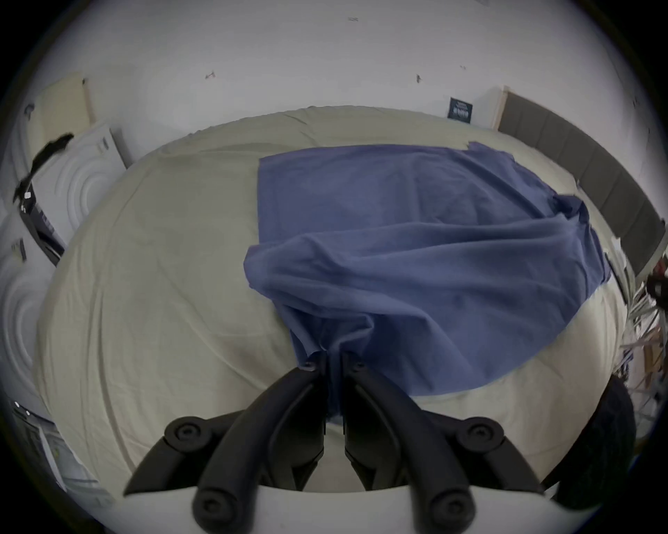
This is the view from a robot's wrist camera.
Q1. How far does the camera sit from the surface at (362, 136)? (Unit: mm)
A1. Maybe 344mm.

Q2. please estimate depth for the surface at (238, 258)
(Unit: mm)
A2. Roughly 155mm from the viewpoint.

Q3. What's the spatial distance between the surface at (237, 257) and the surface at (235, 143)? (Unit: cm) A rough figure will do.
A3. It's about 33cm.

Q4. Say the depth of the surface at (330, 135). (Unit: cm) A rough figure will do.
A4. It's 34cm away.

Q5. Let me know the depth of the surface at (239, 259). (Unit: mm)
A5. Somewhere near 154mm.

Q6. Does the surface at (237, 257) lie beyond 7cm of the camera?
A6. Yes.

